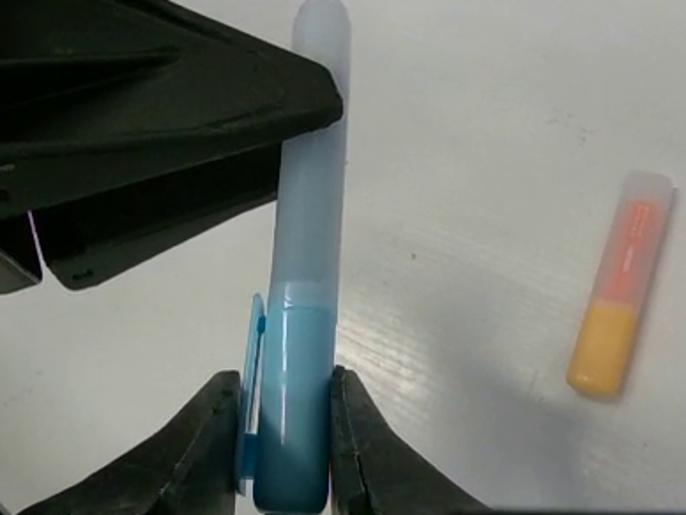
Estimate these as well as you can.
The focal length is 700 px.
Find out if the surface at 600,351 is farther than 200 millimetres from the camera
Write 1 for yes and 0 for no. 1
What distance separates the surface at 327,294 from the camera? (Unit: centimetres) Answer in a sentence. The depth of the surface at 327,294 is 14.2 centimetres.
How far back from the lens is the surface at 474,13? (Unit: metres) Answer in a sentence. The surface at 474,13 lies at roughly 0.458 metres from the camera.
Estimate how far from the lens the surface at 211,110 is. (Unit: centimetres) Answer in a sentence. The depth of the surface at 211,110 is 14.5 centimetres.
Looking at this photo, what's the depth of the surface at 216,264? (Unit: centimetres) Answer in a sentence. The estimated depth of the surface at 216,264 from the camera is 46.7 centimetres.
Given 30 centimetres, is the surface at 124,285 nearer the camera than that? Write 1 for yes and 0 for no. 0
